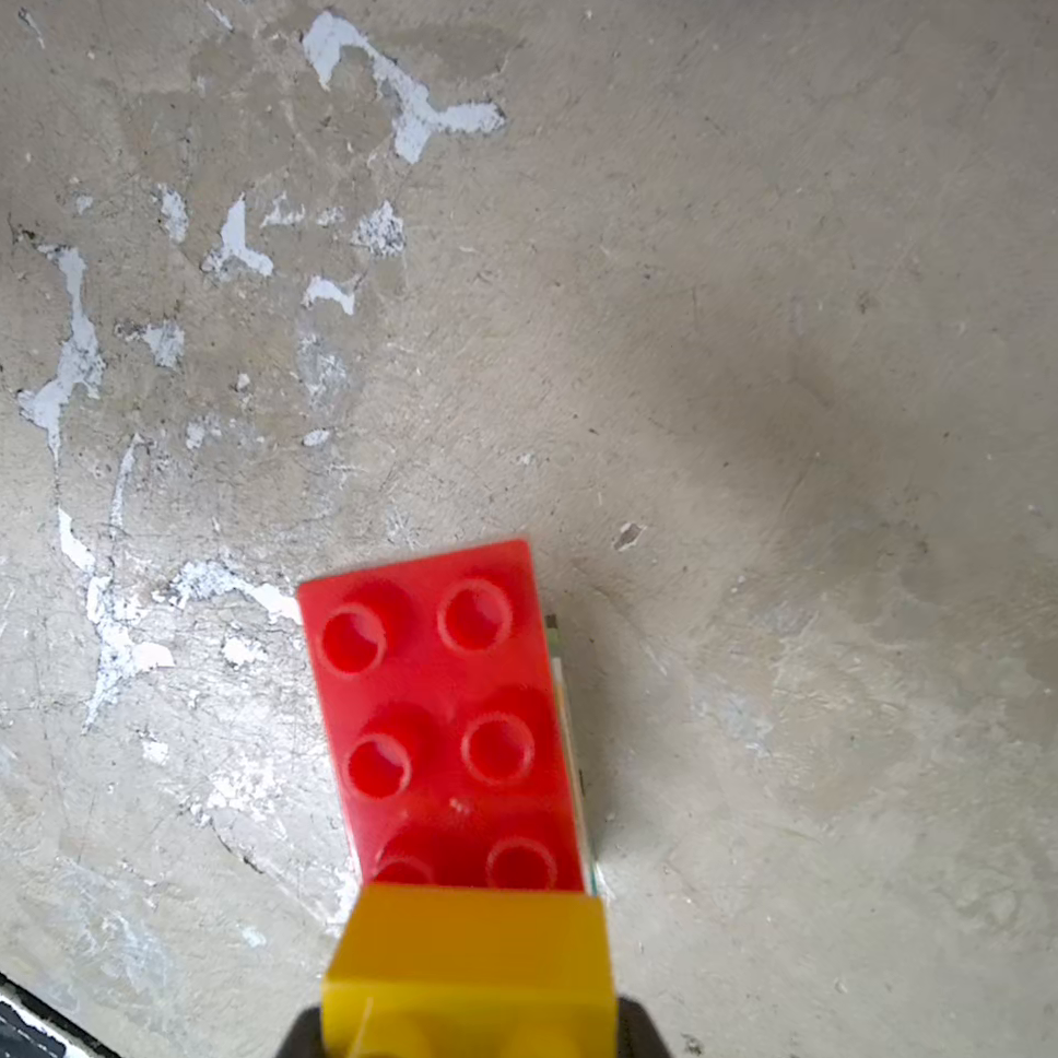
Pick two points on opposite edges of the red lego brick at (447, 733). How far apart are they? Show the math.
Physical size ~ 3.1 cm
Edge pixels: (334, 756), (557, 712)
Apparent size = sqrt((557 - 334)**2 + (756 - 712)**2) = 227 px
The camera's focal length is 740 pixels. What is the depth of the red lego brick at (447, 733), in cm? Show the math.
Distance = focal length * physical size / apparent size = 740 * 3.1 / 227 = 10.1 cm
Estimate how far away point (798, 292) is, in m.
0.208
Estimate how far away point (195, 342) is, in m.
0.228
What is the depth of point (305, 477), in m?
0.232
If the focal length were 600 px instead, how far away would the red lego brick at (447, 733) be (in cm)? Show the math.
Distance = focal length * physical size / apparent size = 600 * 3.1 / 227 = 8.2 cm
